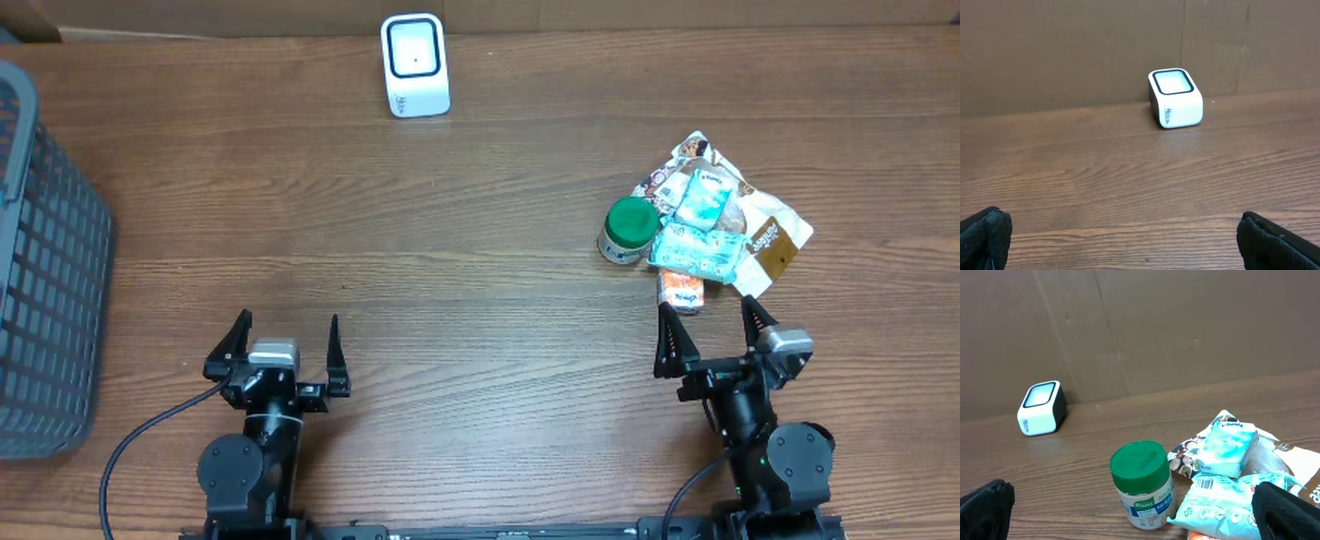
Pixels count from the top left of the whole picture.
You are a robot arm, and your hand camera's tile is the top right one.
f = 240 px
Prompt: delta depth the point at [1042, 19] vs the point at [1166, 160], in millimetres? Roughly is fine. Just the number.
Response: 115

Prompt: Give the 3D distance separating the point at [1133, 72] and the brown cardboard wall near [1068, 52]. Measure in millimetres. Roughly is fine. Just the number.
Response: 162

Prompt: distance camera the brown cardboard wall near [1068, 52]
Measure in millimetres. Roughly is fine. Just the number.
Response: 560

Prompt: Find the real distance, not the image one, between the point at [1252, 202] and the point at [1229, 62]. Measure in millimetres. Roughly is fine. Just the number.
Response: 393

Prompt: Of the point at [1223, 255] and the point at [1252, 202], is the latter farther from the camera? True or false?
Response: True

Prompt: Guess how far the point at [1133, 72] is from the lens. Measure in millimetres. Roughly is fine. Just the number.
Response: 599

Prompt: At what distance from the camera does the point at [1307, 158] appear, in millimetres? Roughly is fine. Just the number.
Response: 398

